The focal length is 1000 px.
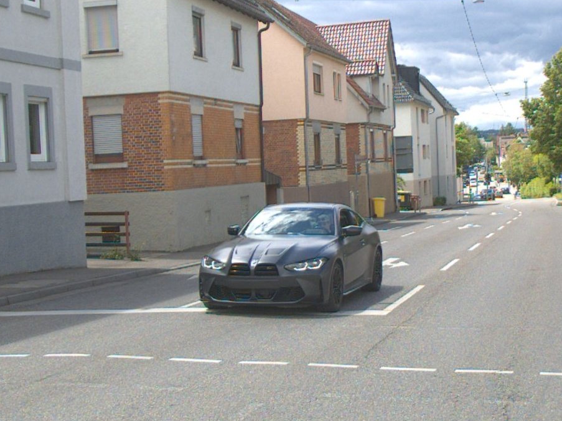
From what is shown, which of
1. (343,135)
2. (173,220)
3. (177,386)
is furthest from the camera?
(343,135)

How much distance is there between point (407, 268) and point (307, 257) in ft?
25.4

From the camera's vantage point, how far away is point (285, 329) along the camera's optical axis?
11849mm

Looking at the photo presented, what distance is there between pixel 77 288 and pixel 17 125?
3.87 meters

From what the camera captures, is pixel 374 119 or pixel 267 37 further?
pixel 374 119

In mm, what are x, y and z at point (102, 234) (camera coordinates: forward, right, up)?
(26037, -4610, -577)

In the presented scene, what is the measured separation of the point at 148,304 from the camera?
15366 mm

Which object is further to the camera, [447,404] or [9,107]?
[9,107]

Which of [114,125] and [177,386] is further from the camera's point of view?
[114,125]

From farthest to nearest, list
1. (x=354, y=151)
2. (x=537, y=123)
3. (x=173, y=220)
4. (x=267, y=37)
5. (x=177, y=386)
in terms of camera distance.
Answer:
(x=537, y=123)
(x=354, y=151)
(x=267, y=37)
(x=173, y=220)
(x=177, y=386)

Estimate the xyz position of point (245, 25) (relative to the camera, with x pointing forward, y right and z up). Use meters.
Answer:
(35.09, -1.24, 6.19)

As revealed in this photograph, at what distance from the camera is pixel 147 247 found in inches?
1127

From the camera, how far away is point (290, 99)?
141 feet

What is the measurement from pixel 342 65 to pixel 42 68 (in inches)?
1190

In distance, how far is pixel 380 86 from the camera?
5963 cm

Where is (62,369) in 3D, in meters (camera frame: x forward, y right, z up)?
(9.33, -2.01, -1.39)

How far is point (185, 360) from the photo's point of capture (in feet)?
31.8

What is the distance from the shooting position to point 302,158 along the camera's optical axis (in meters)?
42.9

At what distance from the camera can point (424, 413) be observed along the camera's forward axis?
23.6ft

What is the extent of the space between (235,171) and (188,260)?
27.3ft

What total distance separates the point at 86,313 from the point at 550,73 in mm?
65424

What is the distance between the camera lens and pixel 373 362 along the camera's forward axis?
937 centimetres

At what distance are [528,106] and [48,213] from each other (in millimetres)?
60436
